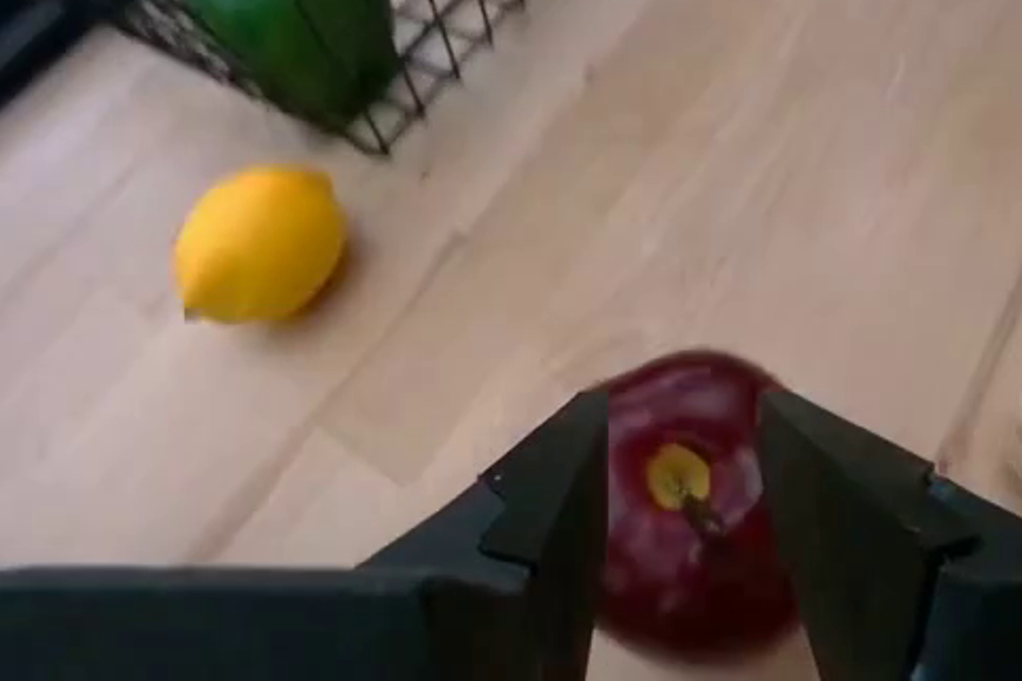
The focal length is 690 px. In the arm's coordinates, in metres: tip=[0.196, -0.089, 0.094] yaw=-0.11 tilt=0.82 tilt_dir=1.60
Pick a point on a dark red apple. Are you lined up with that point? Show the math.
Dark red apple: pixel (688, 495)
Where the gripper would land if it went straight down: (689, 474)
Offset right in the picture ≈ -0.001 m
Offset up in the picture ≈ -0.004 m
Picture right, in the arm's axes = (cos(yaw), sin(yaw)) = (cos(-0.11), sin(-0.11)) = (0.994, -0.110)
Picture up, in the arm's axes = (-sin(yaw), cos(yaw)) = (0.110, 0.994)
Move = offset right × picture right + offset up × picture up = -0.001 × (0.994, -0.110) + (-0.004) × (0.110, 0.994) = (-0.001, -0.004) m
Target = tip + move = (0.196, -0.089) + (-0.001, -0.004) = (0.195, -0.093) m
Distance to move = √((-0.001)² + (-0.004)²) = 0.004 m
Lined up (within 0.02 m)? 0.004 < 0.02, so yes
